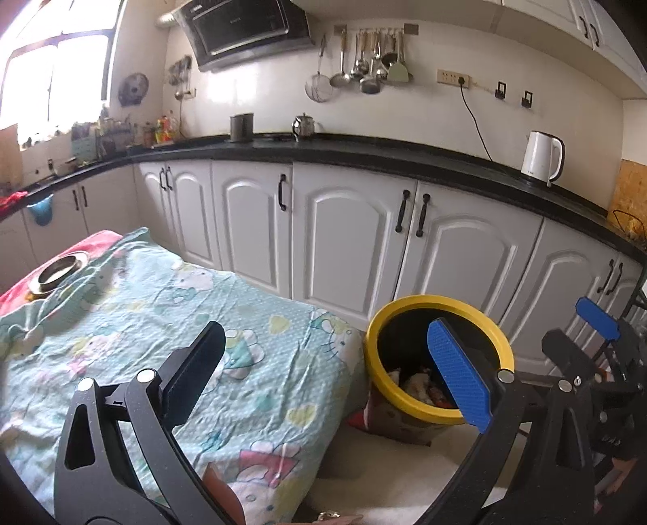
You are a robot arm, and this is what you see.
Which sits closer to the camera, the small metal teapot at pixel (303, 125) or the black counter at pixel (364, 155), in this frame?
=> black counter
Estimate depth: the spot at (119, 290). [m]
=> 0.332
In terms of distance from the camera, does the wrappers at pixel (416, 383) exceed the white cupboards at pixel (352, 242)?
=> No.
